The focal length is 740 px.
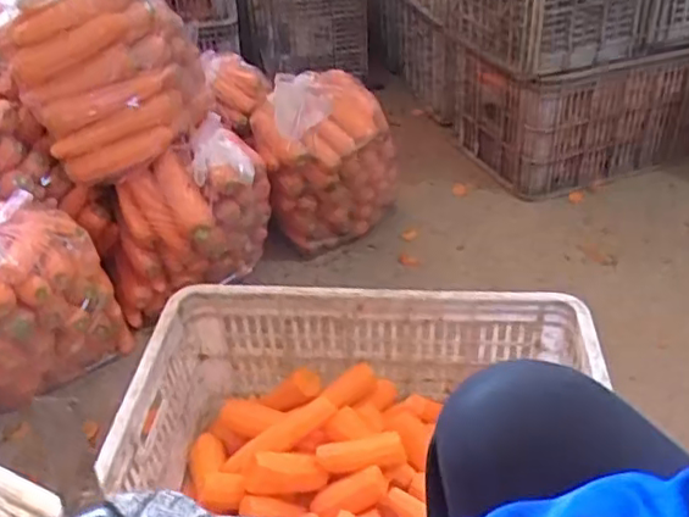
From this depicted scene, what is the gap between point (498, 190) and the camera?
1.667 m

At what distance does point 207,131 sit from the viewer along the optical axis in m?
1.274

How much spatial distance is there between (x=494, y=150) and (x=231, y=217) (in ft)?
2.488

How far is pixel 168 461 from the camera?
878 millimetres

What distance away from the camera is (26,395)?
1087 mm

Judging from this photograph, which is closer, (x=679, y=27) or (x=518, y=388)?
(x=518, y=388)

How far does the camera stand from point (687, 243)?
4.852 ft

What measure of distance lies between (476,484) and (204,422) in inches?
23.91

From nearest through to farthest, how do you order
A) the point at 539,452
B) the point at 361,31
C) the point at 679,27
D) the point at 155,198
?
the point at 539,452
the point at 155,198
the point at 679,27
the point at 361,31

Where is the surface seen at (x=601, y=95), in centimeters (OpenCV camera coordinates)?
(55.1, -34.9, 157.6)

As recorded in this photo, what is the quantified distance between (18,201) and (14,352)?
0.759ft

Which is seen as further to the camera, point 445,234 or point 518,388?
point 445,234

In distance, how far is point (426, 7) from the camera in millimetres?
2025

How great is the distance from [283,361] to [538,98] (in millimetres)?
851

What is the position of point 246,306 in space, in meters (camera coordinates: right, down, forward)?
(-0.129, 0.064, 0.972)

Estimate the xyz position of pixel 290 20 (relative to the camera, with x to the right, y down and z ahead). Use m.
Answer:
(-0.156, -0.693, 2.138)

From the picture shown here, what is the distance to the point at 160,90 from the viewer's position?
4.120 feet

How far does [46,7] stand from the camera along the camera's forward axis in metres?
1.153

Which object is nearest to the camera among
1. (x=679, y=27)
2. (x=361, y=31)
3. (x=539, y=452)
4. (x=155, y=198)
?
(x=539, y=452)

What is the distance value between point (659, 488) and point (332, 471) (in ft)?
1.911

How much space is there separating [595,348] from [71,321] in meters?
0.743

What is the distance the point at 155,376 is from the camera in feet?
2.837

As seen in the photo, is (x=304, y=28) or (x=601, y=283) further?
(x=304, y=28)
